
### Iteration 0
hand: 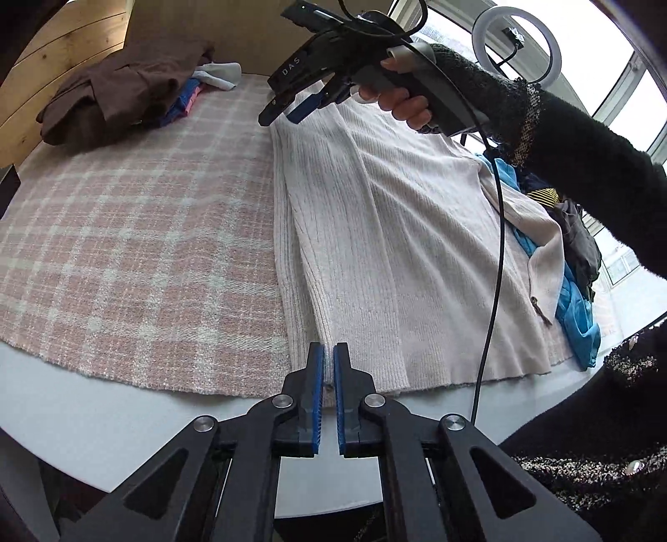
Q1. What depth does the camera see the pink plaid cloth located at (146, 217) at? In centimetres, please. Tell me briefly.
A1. Somewhere near 16.7 cm.


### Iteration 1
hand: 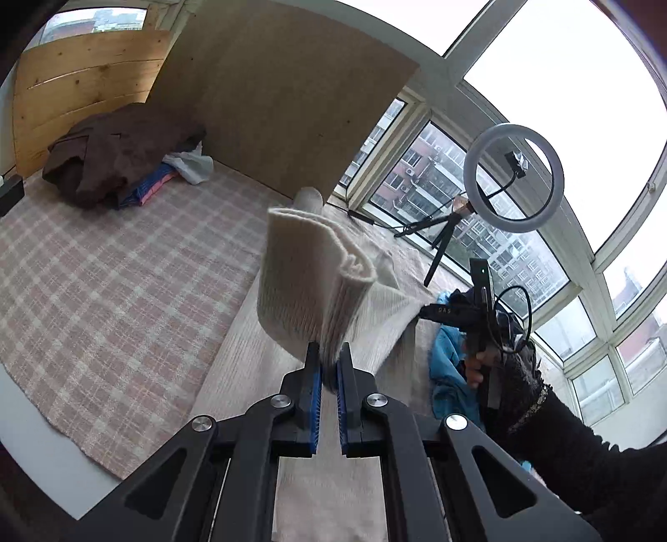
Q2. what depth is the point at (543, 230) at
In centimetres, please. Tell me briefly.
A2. Its depth is about 59.5 cm.

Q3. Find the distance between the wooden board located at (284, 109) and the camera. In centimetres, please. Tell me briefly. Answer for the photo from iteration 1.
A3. 43.2 cm.

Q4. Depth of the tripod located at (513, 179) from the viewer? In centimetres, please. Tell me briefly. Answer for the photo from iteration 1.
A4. Looks like 48.2 cm.

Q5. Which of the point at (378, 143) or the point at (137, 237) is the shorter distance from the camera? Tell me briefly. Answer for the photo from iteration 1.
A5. Going with the point at (137, 237).

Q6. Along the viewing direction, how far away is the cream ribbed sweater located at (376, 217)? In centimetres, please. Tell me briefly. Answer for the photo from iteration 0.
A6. Somewhere near 22.2 cm.

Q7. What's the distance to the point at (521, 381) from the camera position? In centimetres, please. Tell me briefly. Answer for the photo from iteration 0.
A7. Roughly 21.8 cm.

